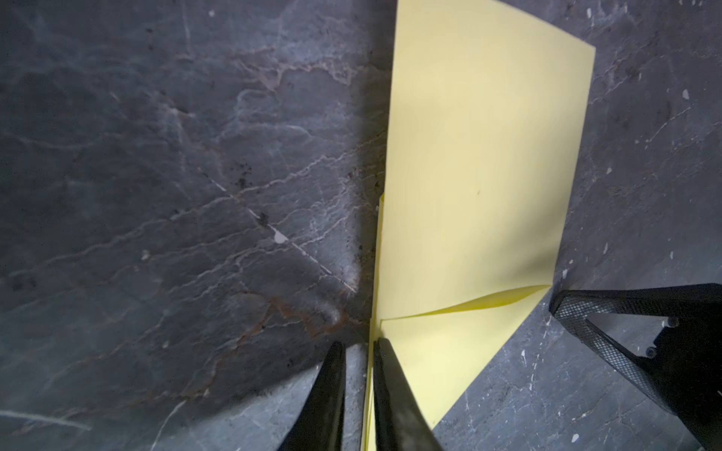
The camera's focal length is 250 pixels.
Depth-wise, of pixel (439, 412) and pixel (341, 57), the nearer is pixel (341, 57).
The camera is separated from pixel (257, 209) by 0.08 m.
The camera sees pixel (510, 15) at a depth of 0.09 m.
Depth comparison of pixel (107, 401) and pixel (624, 138): the farther is pixel (624, 138).
The real-world distance between pixel (341, 57) and pixel (624, 138) is approximately 0.17 m.
